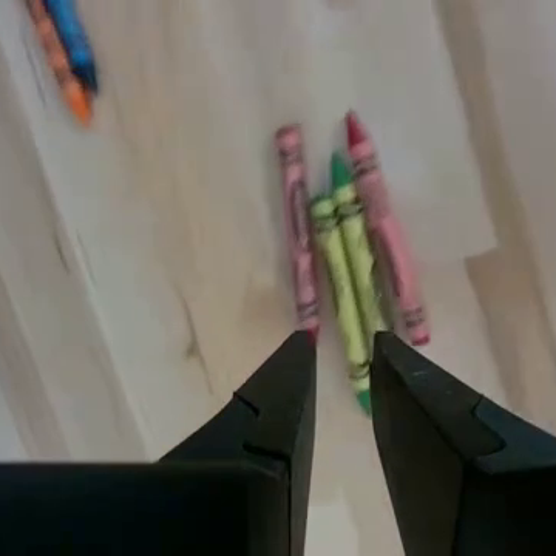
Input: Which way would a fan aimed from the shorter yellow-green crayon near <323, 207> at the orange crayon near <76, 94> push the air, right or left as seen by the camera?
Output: left
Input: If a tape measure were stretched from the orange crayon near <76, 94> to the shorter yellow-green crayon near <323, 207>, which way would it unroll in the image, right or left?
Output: right
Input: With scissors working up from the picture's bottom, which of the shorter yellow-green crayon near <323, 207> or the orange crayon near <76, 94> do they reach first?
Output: the shorter yellow-green crayon
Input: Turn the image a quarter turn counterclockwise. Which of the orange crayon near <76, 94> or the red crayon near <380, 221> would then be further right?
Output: the red crayon
